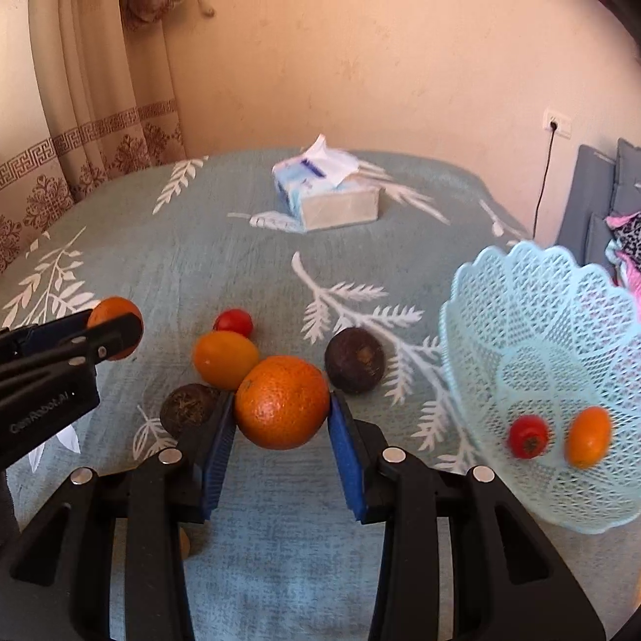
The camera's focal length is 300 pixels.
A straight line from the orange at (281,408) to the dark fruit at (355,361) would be 8.3 cm long.
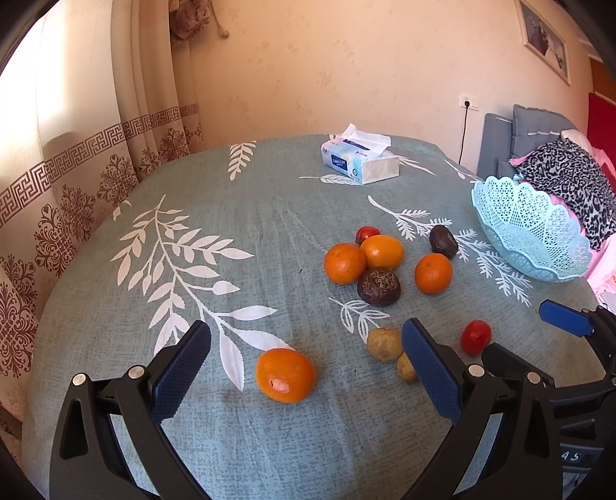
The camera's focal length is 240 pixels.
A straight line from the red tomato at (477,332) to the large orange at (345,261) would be 13.2 cm long.
